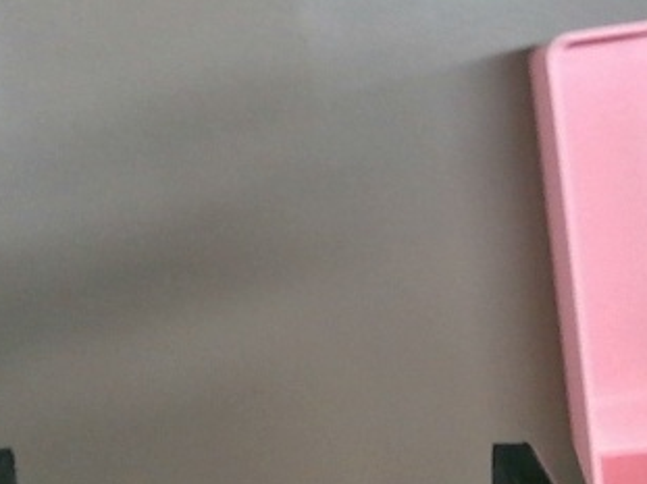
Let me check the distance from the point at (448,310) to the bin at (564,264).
approx. 10.7 cm

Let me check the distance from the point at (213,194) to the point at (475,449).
approx. 27.1 cm

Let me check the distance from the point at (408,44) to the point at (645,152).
approx. 17.7 cm

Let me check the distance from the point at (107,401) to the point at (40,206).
approx. 15.7 cm

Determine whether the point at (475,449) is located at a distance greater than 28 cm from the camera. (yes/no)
yes

